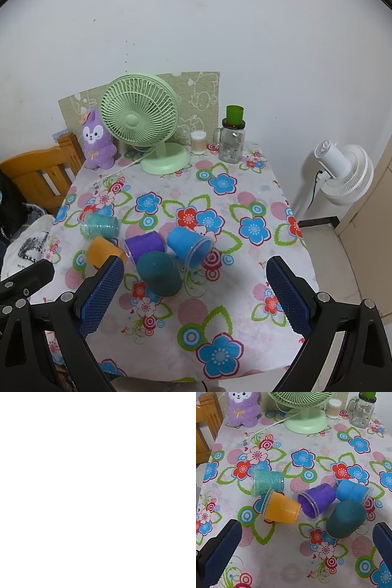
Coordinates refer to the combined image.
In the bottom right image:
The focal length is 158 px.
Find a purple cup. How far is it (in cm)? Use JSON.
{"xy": [316, 500], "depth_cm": 33.6}
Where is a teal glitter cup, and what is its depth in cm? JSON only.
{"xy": [267, 481], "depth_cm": 37.1}
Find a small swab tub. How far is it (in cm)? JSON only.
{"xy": [334, 408], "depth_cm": 59.4}
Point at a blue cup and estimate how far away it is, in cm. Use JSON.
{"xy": [352, 490], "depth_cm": 36.9}
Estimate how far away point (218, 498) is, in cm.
39.3
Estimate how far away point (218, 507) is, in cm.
37.7
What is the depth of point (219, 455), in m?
0.481
